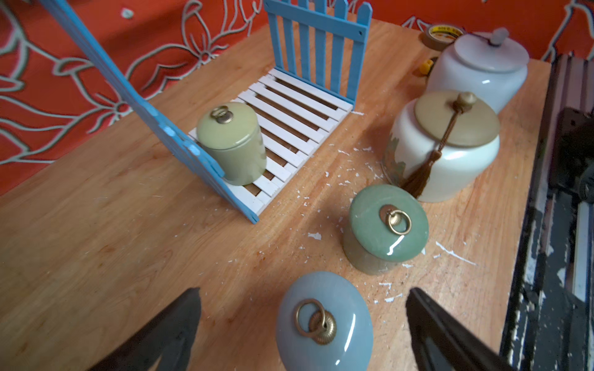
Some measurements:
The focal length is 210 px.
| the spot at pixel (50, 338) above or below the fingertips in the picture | below |
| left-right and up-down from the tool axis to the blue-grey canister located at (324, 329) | right 18 mm, down 75 mm |
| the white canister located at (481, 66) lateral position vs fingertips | right 262 mm |
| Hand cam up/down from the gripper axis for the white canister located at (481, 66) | up |
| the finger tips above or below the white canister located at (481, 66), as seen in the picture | below |
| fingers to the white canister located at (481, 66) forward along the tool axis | 275 mm |
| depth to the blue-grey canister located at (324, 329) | 155 mm |
